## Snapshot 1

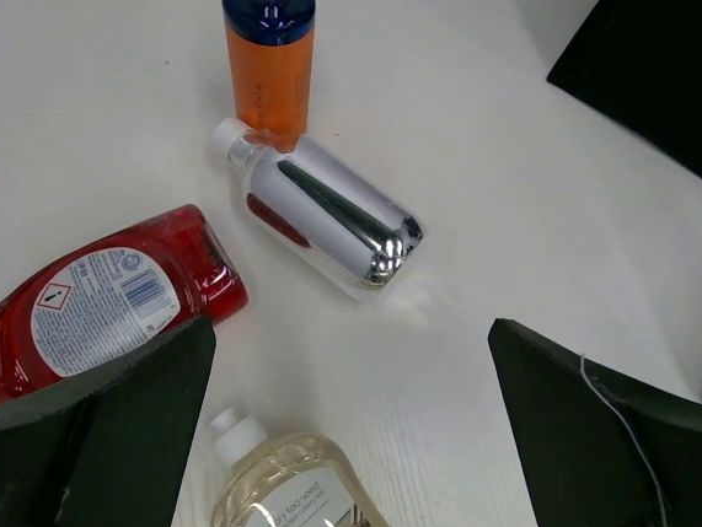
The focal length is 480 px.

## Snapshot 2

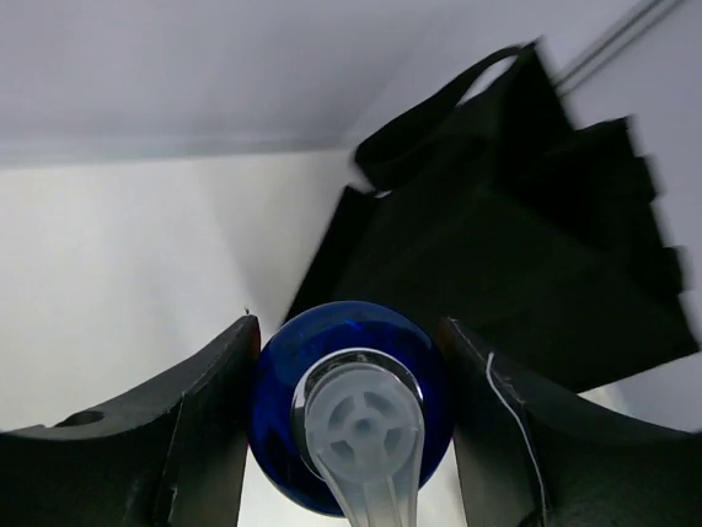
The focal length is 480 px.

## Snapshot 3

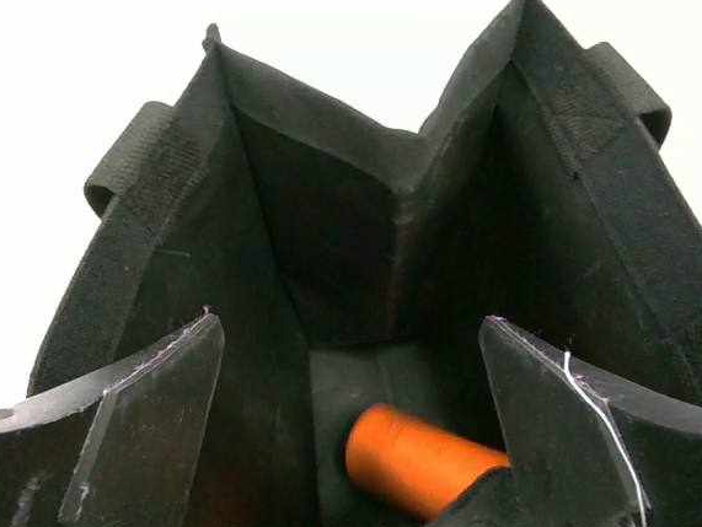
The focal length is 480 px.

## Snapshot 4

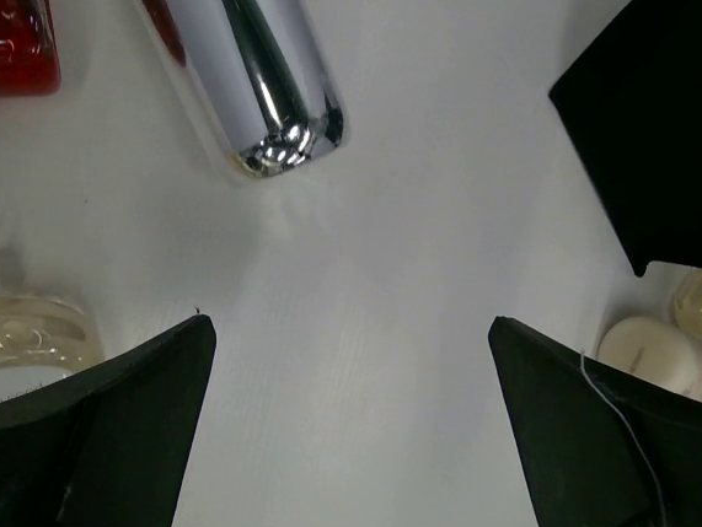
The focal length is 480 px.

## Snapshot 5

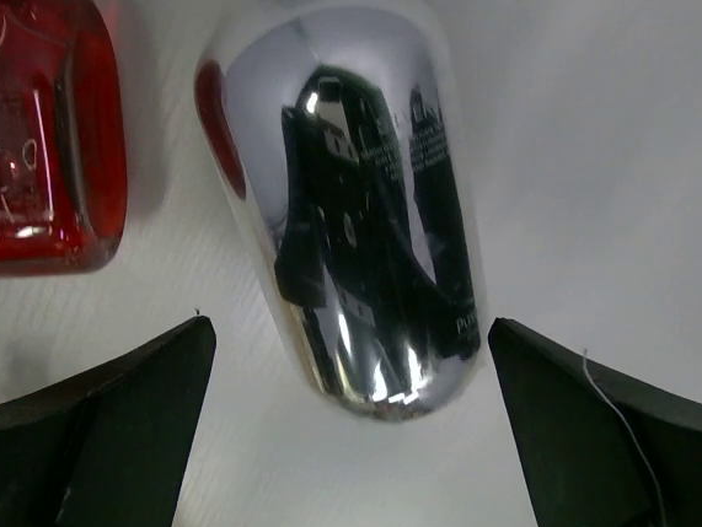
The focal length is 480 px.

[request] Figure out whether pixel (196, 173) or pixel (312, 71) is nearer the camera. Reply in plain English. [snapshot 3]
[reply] Of pixel (312, 71) and pixel (196, 173), the lower depth value goes to pixel (196, 173).
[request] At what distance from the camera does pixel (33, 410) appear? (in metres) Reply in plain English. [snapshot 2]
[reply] Pixel (33, 410) lies at roughly 0.365 m from the camera.
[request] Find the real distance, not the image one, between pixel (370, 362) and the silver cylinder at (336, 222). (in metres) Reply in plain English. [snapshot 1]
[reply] The actual distance between pixel (370, 362) and the silver cylinder at (336, 222) is close to 0.108 m.
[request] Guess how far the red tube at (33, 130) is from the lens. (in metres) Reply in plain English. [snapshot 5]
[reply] Measured from the camera, the red tube at (33, 130) is 0.127 m away.
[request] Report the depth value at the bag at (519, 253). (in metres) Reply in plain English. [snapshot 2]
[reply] The bag at (519, 253) has a depth from the camera of 0.306 m.
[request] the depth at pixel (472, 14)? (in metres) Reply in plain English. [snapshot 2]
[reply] The distance between the lens and pixel (472, 14) is 0.528 m.
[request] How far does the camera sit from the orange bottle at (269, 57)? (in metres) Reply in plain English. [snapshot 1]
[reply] Measured from the camera, the orange bottle at (269, 57) is 0.293 m away.
